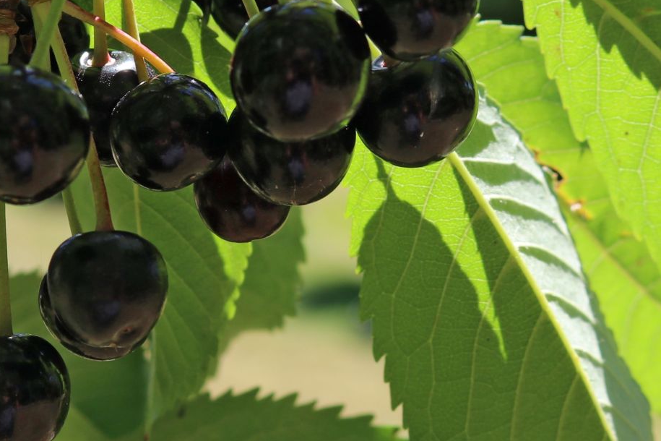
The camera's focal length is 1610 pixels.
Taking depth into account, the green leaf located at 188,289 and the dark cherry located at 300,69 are 2.5 inches apart.
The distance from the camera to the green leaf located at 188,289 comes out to 10.4 inches.
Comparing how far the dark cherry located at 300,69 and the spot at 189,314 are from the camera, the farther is the spot at 189,314.
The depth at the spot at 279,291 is 13.0 inches.
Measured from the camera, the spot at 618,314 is 12.0 inches away.
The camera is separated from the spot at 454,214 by 10.3 inches.
